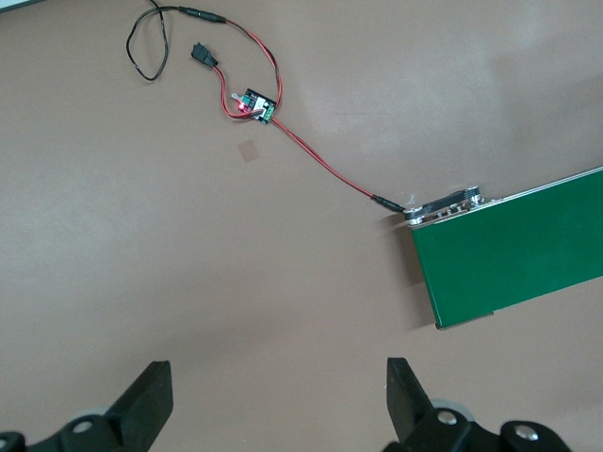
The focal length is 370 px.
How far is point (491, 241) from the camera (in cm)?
50.6
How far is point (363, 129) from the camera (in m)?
0.550
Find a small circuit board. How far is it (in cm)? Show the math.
Position in the image: (252, 101)
Edges: (232, 93), (272, 114)
Size in pixels = sqrt((272 - 232)^2 + (114 - 93)^2) = 45 px
Actual size ≈ 6.6 cm
Distance from the camera = focal length * actual size / size in pixels = 370 * 6.6 / 45 = 54.3 cm
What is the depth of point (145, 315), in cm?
57.1
